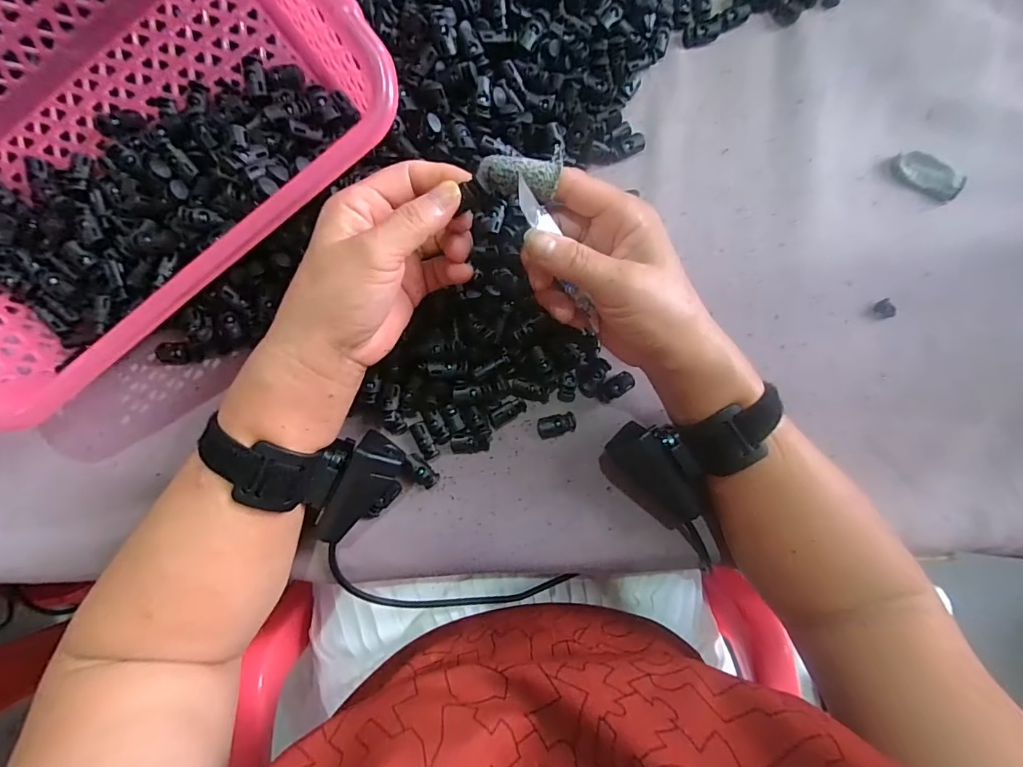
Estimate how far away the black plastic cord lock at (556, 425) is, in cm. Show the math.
Opposite edges: (537, 430), (576, 421)
True size ~ 2.9 cm
Size in pixels = sqrt((576 - 537)**2 + (430 - 421)**2) = 40 px
Focal length ~ 470 px
Depth = focal length * true size / size in pixels = 470 * 2.9 / 40 = 34.1 cm
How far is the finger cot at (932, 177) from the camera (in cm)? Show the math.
Opposite edges: (893, 157), (959, 193)
True size ~ 6.1 cm
Size in pixels = sqrt((959 - 893)**2 + (193 - 157)**2) = 75 px
Depth = focal length * true size / size in pixels = 470 * 6.1 / 75 = 38.2 cm
